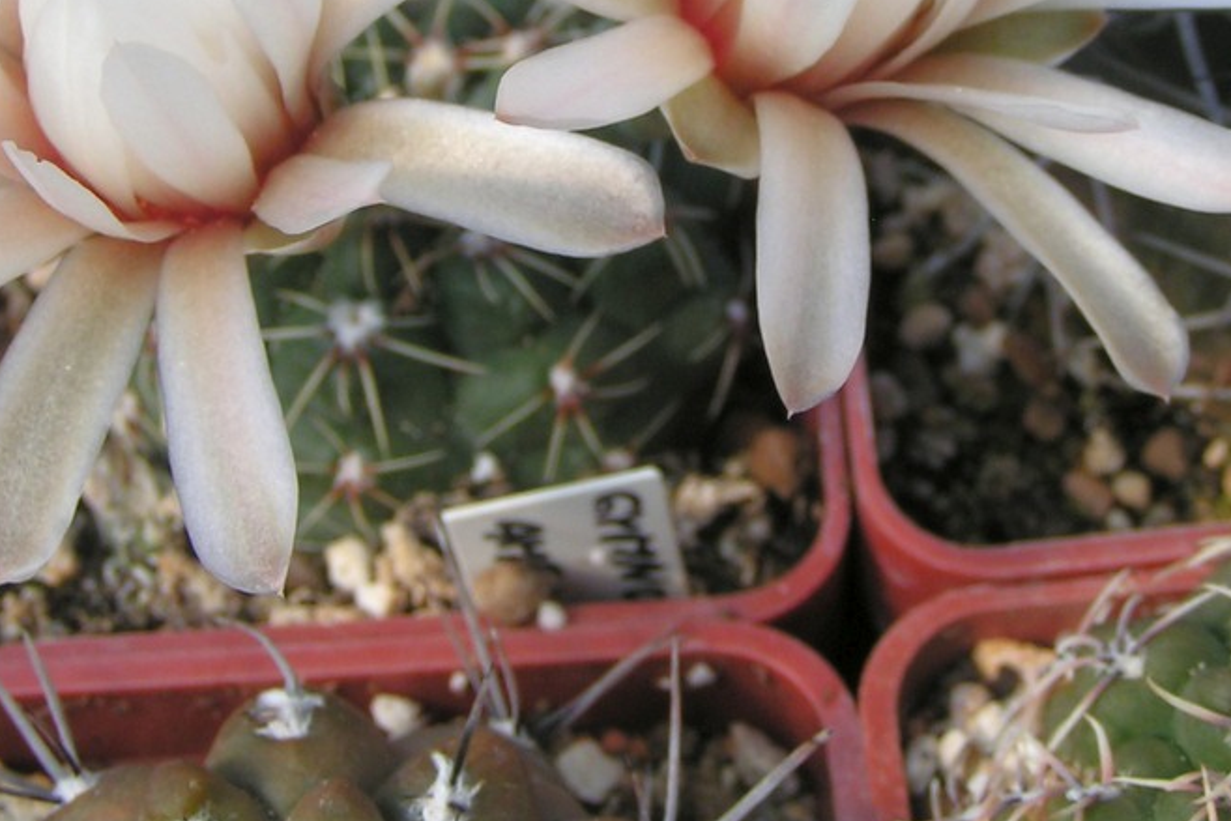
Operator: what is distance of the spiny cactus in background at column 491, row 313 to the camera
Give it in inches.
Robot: Seen from the camera, the spiny cactus in background at column 491, row 313 lies at a depth of 7.6 in.
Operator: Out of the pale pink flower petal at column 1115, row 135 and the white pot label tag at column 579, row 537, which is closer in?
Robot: Of the pale pink flower petal at column 1115, row 135 and the white pot label tag at column 579, row 537, the camera is closer to the pale pink flower petal.
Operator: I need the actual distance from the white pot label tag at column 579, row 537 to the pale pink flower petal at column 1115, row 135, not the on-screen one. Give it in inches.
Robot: Measured in 3D, the distance from the white pot label tag at column 579, row 537 to the pale pink flower petal at column 1115, row 135 is 2.1 in.
